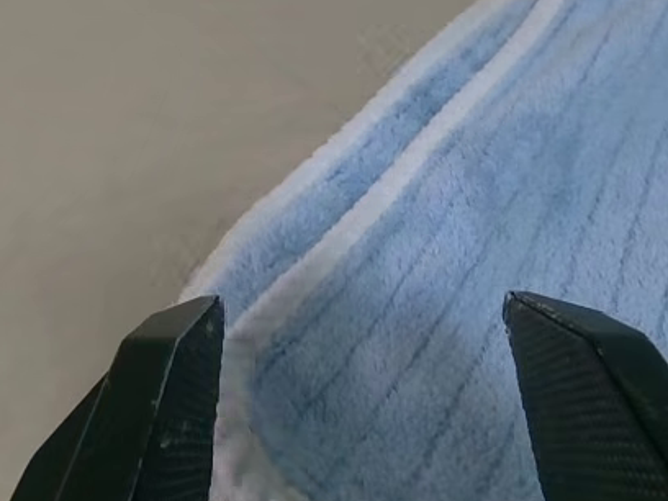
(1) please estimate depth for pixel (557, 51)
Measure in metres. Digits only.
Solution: 0.180
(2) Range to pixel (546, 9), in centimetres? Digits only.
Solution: 19.4
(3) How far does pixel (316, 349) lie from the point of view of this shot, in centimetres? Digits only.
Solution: 12.5
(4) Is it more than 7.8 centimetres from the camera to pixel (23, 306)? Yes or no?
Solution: yes
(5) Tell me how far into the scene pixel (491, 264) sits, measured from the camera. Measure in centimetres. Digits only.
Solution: 14.3
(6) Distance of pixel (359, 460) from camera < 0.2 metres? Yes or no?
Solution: yes
